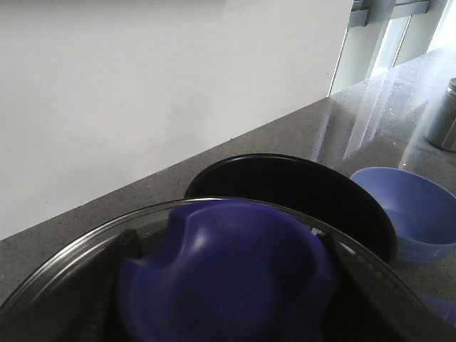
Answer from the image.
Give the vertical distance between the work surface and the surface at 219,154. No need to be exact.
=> Approx. 0.00m.
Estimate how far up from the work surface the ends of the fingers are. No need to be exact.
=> Approx. 0.24m.
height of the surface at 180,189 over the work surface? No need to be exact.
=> Approx. 0.00m.
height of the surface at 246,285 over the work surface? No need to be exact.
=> Approx. 0.26m.
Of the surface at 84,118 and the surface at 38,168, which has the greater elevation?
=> The surface at 84,118.
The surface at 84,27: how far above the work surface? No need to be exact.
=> Approx. 0.23m.
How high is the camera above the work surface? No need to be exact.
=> Approx. 0.33m.
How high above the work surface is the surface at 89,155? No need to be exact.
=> Approx. 0.07m.
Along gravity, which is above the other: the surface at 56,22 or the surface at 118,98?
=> The surface at 56,22.
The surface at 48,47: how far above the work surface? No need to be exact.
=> Approx. 0.21m.
